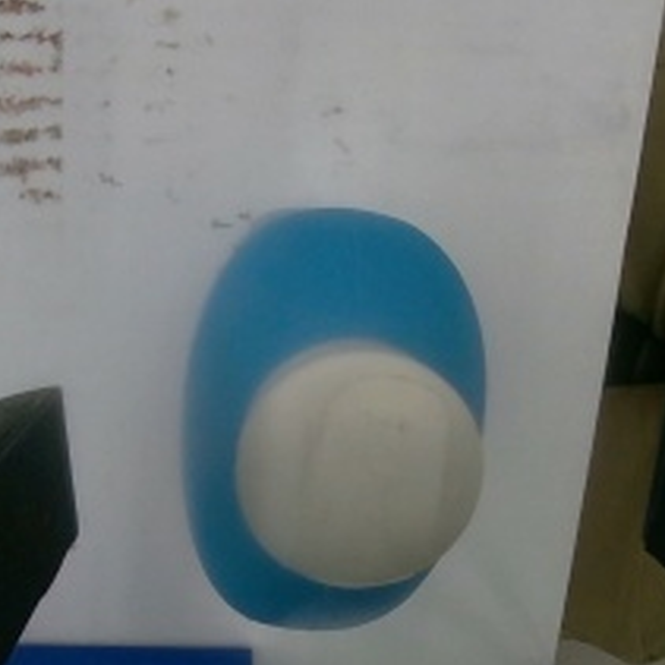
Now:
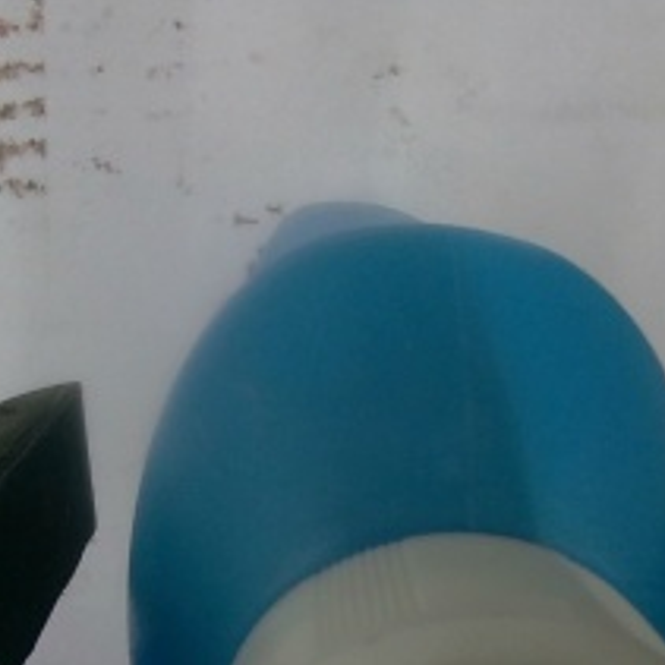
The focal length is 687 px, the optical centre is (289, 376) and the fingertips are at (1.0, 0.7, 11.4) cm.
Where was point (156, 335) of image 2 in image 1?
[147, 318]
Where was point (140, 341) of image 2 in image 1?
[134, 324]
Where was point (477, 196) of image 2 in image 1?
[403, 209]
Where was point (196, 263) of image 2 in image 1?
[182, 258]
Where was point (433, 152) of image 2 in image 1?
[369, 174]
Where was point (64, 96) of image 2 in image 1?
[78, 123]
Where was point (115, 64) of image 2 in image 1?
[119, 100]
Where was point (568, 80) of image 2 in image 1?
[471, 121]
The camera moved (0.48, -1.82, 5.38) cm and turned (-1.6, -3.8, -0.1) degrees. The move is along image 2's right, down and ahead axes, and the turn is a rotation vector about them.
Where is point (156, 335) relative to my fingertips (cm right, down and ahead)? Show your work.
Match in image 1: (147, 318)
Lens distortion: small
With the camera's turn undone = (147, 318) rotated by (1.6, 3.8, 0.1) degrees = (194, 299)
Disparity in x = 194 − 156 = 38 px
Pixels from centre = 194 − 289 = -95 px
Depth = (focal length × move right − pixels from centre × move ahead) / disparity = (687 × 0.48 − (-95) × 5.38) / 38 = (329.76 − (-511.1)) / 38 = 840.86 / 38 = 22.1 cm
Right of the camera = (x − centre x) × depth / focal length = (156 − 289) × 22.1 / 687 = -4.3 cm
Down from the camera = (y − centre y) × depth / focal length = (335 − 376) × 22.1 / 687 = -1.3 cm
Offset = (right, down, depth) − fingertips = (-4.3, -1.3, 22.1) − (1.0, 0.7, 11.4) = (-5.3, -2.0, 10.7) cm
Between the fingers? no
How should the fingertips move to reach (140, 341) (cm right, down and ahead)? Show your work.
Match in image 1: (134, 324)
Lens distortion: small
With the camera's turn undone = (134, 324) rotated by (1.6, 3.8, 0.1) degrees = (181, 305)
Disparity in x = 181 − 140 = 41 px
Pixels from centre = 181 − 289 = -108 px
Depth = (focal length × move right − pixels from centre × move ahead) / disparity = (687 × 0.48 − (-108) × 5.38) / 41 = (329.76 − (-581.04)) / 41 = 910.8 / 41 = 22.2 cm
Right of the camera = (x − centre x) × depth / focal length = (140 − 289) × 22.2 / 687 = -4.8 cm
Down from the camera = (y − centre y) × depth / focal length = (341 − 376) × 22.2 / 687 = -1.1 cm
Offset = (right, down, depth) − fingertips = (-4.8, -1.1, 22.2) − (1.0, 0.7, 11.4) = (-5.8, -1.8, 10.8) cm
Between the fingers? no
